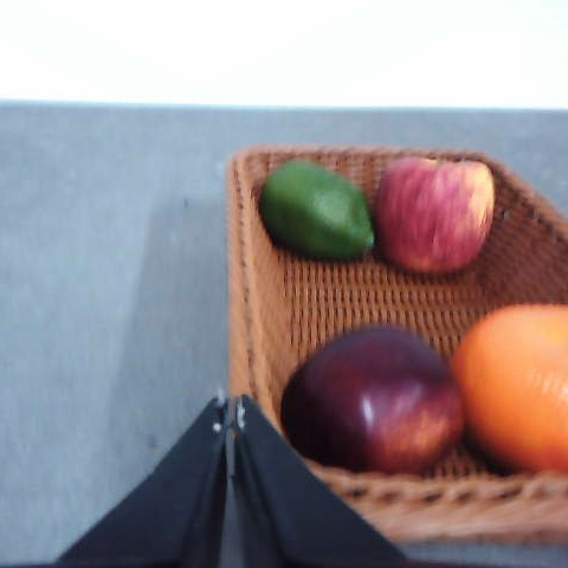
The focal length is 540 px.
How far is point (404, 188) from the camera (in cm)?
32.8
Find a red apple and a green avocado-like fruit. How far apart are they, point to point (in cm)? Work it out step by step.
Red apple: at (434, 206), depth ≈ 31.8 cm
Green avocado-like fruit: at (312, 210), depth ≈ 34.1 cm
Offset in the image plane ≈ 6.8 cm
Depth offset = 34.1 - 31.8 = 2.3 cm
Total distance = √(offset in the image plane² + depth offset²) = √(6.8² + 2.3²) = 7.2 cm
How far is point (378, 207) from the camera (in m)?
0.347
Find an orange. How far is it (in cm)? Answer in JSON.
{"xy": [525, 361], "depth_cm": 20.8}
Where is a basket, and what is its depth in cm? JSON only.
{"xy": [292, 302], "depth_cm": 32.9}
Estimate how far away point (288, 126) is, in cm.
63.8
